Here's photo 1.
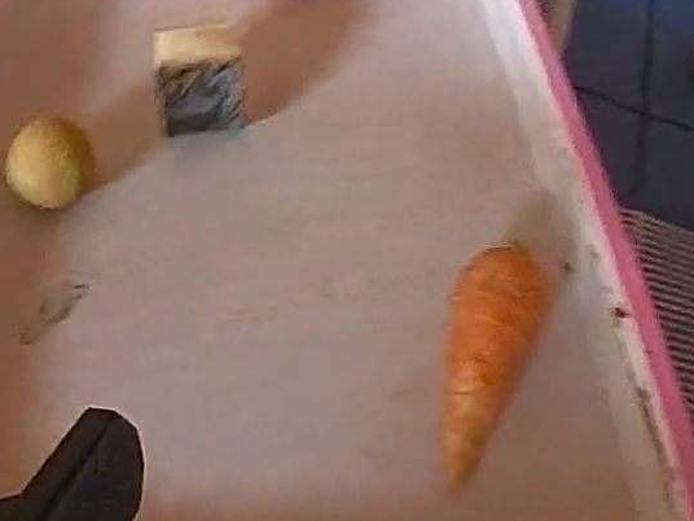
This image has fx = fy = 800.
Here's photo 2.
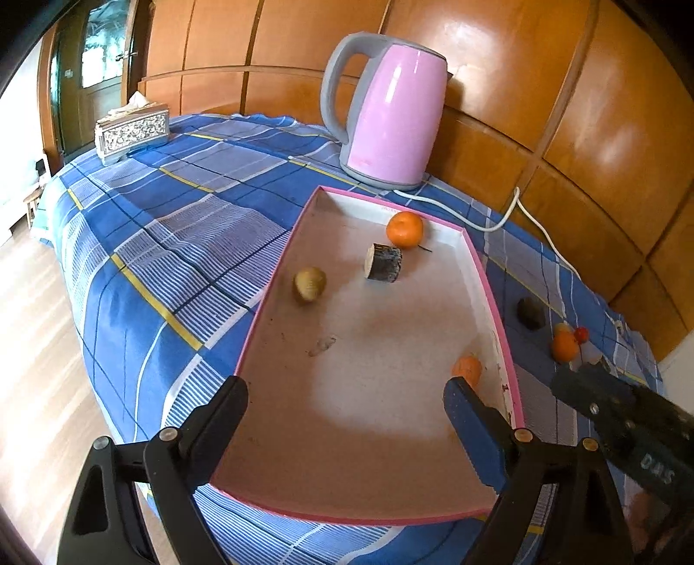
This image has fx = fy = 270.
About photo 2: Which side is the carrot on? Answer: Right.
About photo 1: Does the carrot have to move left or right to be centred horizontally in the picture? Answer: Left.
